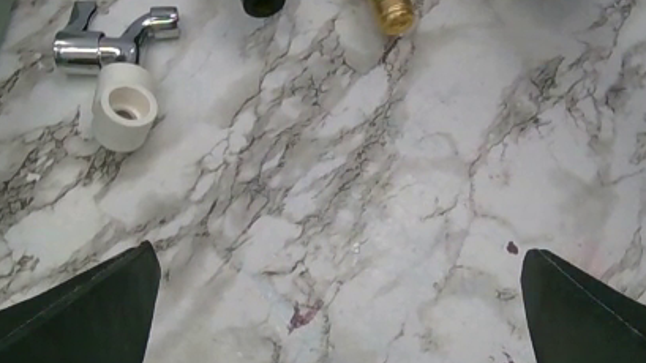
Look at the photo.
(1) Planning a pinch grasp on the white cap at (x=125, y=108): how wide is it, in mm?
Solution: ~36mm.
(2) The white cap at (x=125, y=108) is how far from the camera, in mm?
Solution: ~385mm.
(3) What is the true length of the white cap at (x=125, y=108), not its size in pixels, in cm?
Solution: ~5.7cm.
